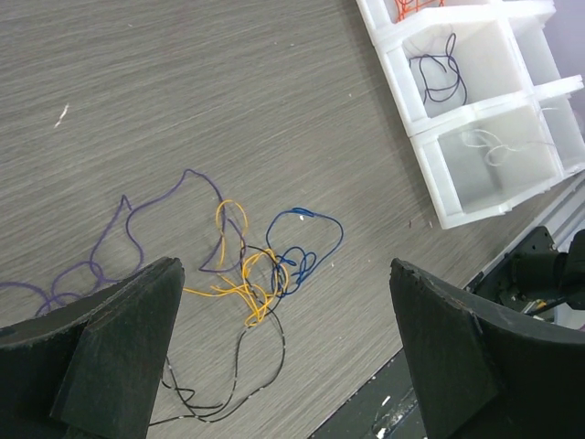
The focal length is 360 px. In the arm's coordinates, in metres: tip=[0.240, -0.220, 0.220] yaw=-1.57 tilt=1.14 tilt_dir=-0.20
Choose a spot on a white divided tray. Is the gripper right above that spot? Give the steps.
White divided tray: pixel (510, 100)
Spot straight below the gripper: (198, 285)
Offset right in the image ≈ 0.354 m
Offset up in the image ≈ 0.230 m
Image right, in the arm's axes = (cos(yaw), sin(yaw)) = (cos(-1.57), sin(-1.57)) = (0.001, -1.000)
Image up, in the arm's axes = (-sin(yaw), cos(yaw)) = (1.000, 0.001)
Move = offset right × image right + offset up × image up = 0.354 × (0.001, -1.000) + 0.230 × (1.000, 0.001) = (0.230, -0.354) m
Goal = tip + move = (0.240, -0.220) + (0.230, -0.354) = (0.470, -0.574) m
Length of the move = √(0.230² + (-0.354)²) = 0.422 m
Lined up (within 0.02 m)? 0.422 ≥ 0.02, so no
